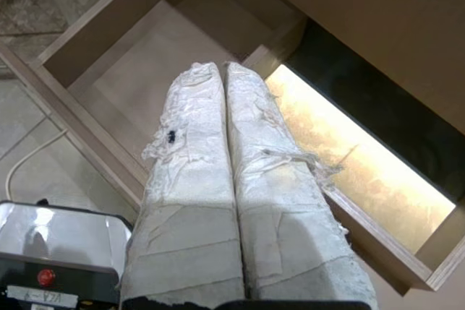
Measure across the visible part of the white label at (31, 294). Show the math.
Real size ≈ 13.0 cm
Endpoints: (7, 291), (77, 301)
Size in pixels = √((77 − 7)² + (301 − 291)²) = 71 px
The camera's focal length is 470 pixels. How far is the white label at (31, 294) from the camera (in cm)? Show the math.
Depth = focal length × real size / size in pixels = 470 × 13.0 / 71 = 86.1 cm
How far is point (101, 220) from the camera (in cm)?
85.7
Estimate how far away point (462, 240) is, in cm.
65.7
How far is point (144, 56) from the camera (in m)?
0.941
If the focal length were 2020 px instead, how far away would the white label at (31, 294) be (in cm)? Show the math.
Depth = focal length × real size / size in pixels = 2020 × 13.0 / 71 = 369.9 cm
